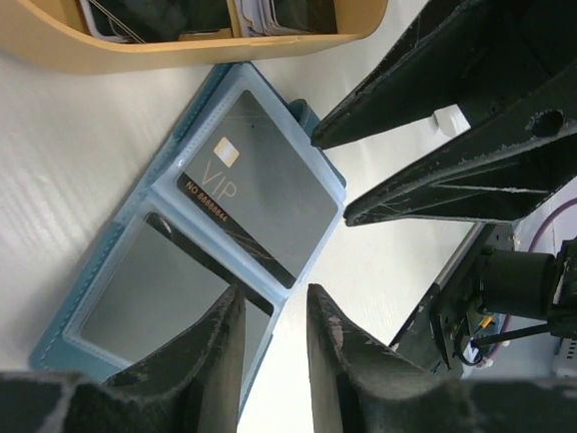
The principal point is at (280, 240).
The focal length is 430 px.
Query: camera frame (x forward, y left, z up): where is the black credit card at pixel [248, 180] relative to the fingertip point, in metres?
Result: (0.043, 0.012, 0.046)
